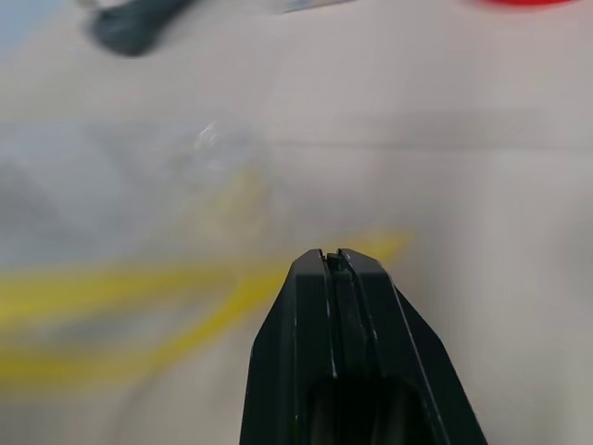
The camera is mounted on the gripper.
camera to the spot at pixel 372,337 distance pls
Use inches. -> ~2.4 inches
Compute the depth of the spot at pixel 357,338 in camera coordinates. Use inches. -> ~2.5 inches
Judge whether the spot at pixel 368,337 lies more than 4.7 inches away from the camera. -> no
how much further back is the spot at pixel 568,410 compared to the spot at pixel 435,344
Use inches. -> ~2.0 inches
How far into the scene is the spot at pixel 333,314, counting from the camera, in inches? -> ~2.6 inches
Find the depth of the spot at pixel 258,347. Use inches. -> ~2.5 inches
